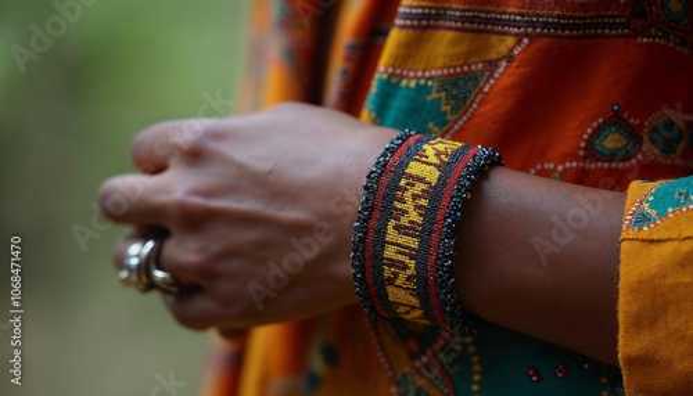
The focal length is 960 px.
(1) Between the beaded bracelet located at (415,229) and the silver ring located at (146,267), how far is it, in cm? Round it.
Solution: 11
(2) Measure point (623,208) to point (330,337), straight line. Answer in cm. Round it.
Solution: 12
(3) Need depth of the beaded bracelet located at (415,229) from the camera. Answer in cm. Round it.
Solution: 29
(4) How far into the scene is the silver ring located at (146,267), counting from the camera, in cm? Round it.
Solution: 35
